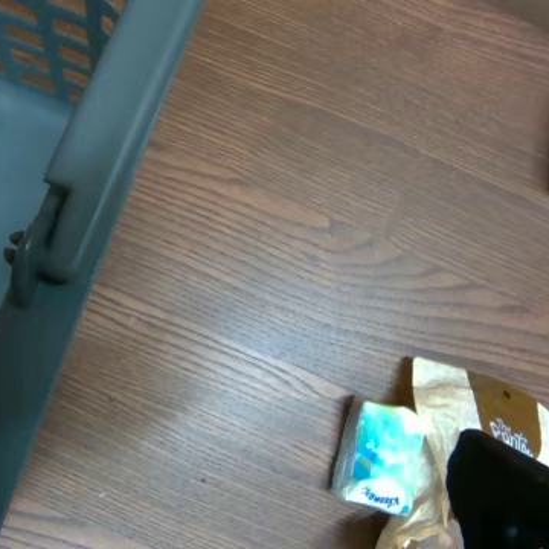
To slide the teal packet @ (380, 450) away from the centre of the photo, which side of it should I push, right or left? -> left
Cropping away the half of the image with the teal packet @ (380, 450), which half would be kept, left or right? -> left
